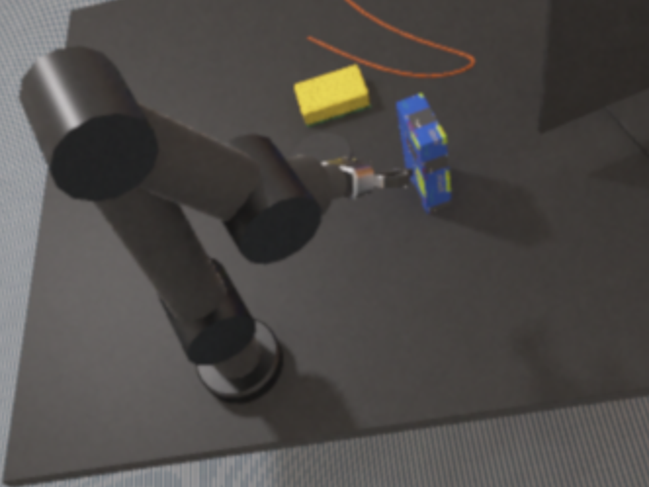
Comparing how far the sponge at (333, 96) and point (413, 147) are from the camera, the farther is the sponge at (333, 96).
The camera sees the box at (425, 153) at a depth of 102 cm.
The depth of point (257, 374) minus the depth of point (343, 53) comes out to -35 cm.
